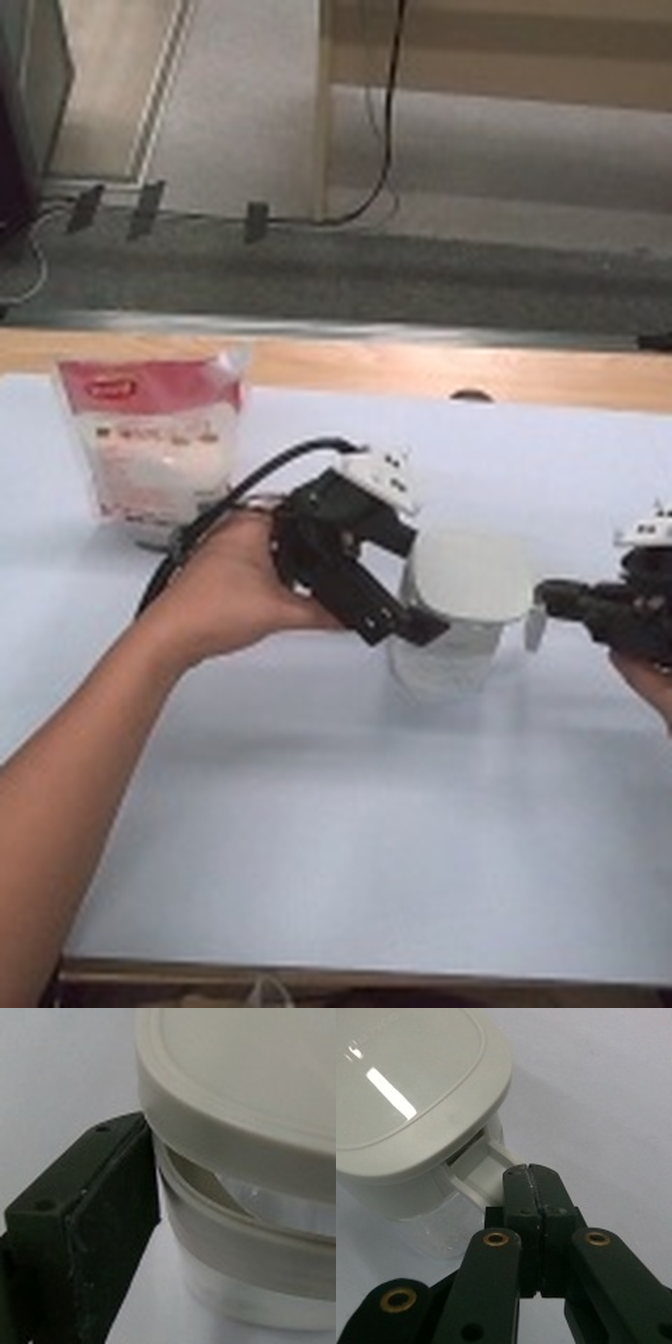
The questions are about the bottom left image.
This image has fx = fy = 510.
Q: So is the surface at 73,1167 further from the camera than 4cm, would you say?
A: Yep
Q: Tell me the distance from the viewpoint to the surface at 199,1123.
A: 7.0cm
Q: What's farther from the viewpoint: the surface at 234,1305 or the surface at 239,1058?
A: The surface at 234,1305
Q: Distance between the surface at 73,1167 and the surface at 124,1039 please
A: 15.8cm
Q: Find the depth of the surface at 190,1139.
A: 7.3cm
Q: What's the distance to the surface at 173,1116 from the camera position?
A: 7.3cm
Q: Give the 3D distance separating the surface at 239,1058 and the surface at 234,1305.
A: 11.7cm
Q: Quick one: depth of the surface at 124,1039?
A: 23.2cm
